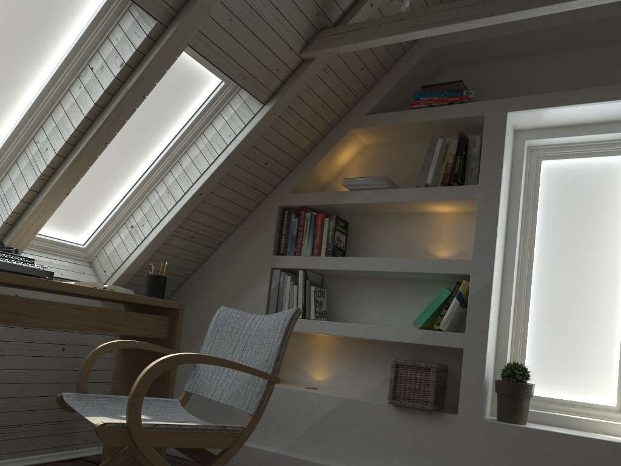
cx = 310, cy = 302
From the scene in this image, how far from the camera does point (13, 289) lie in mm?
2316

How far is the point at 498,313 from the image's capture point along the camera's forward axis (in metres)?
2.40

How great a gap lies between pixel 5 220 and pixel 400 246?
1756mm

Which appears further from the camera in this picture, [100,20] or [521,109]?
[521,109]

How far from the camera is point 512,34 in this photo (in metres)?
2.35

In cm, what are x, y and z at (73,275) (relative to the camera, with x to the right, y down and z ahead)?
(-115, -13, 259)

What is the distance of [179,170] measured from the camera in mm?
2540

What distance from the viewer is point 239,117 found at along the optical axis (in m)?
2.40

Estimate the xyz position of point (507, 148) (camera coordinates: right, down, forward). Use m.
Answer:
(0.87, -0.68, 2.35)

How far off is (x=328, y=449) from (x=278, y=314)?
1101 mm

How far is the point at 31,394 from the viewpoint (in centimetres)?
242

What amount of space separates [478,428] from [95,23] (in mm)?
2121

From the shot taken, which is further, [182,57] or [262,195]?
[262,195]

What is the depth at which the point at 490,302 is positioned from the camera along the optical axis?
2.25 meters

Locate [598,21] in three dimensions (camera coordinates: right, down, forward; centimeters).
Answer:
(119, -116, 220)

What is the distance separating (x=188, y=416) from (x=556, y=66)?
2208 millimetres

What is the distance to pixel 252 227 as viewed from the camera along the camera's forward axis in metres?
2.90

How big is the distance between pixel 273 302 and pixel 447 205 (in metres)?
1.00

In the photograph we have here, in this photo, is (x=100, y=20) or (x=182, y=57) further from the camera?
(x=182, y=57)

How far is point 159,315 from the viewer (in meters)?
2.40

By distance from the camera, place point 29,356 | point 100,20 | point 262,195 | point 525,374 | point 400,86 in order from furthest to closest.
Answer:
point 262,195
point 400,86
point 29,356
point 525,374
point 100,20

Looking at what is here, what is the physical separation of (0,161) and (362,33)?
1.50m

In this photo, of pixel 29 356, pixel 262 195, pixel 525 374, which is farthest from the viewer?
pixel 262 195
